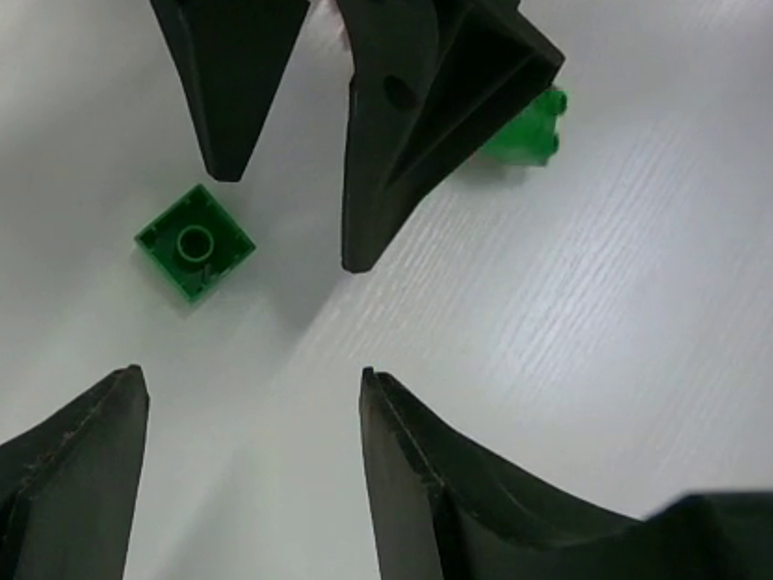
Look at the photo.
Q1. How far forward until the jaws are level with the small green lego seen at (196, 242)? (Unit: centimetres)
A1. 11 cm

Q2. Determine whether the small green lego seen at (196, 242) is positioned to the right of the gripper in the frame. Return a boolean.
A2. false

